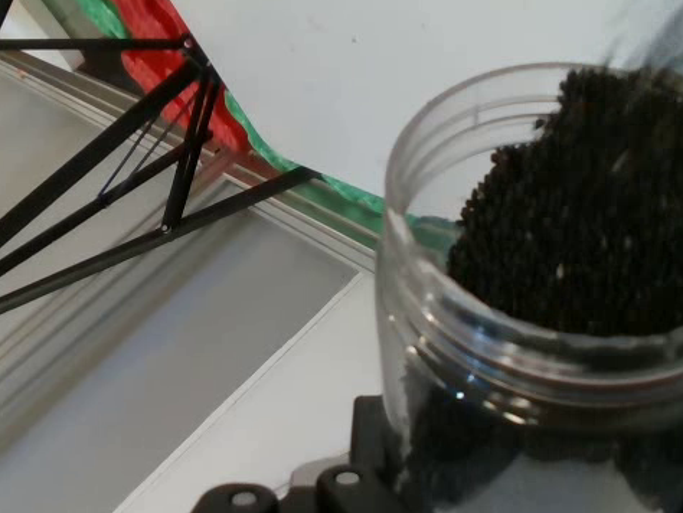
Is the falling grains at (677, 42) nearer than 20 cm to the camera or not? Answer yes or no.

no

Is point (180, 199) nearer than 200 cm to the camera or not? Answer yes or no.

yes

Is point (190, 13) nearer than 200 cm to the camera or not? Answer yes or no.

yes

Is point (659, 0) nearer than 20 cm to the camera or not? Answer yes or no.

no

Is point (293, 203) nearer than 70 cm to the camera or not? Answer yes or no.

no

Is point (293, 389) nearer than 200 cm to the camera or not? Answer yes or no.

yes

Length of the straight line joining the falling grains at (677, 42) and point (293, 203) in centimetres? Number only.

69.2

